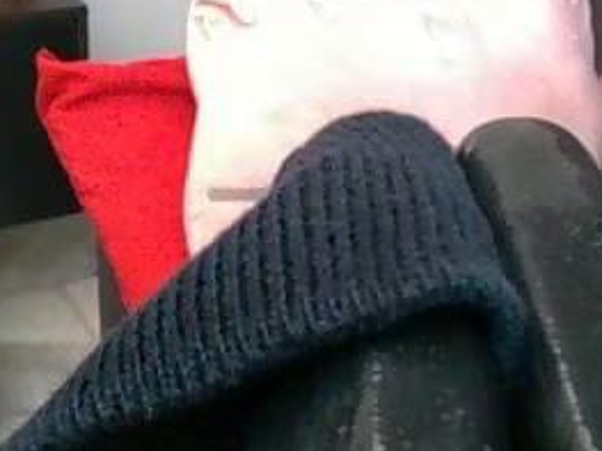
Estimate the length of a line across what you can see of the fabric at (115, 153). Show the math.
Actual size: about 19.7 cm
Opposite edges: (115, 65), (115, 280)
Size in pixels = 280 - 65 = 215 px
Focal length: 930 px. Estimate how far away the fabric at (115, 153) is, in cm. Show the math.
Distance = focal length * actual size / size in pixels = 930 * 19.7 / 215 = 85.2 cm
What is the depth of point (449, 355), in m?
0.060
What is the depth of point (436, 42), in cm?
76.3
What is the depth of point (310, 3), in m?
0.761
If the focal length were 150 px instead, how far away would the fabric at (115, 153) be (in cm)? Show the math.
Distance = focal length * actual size / size in pixels = 150 * 19.7 / 215 = 13.7 cm
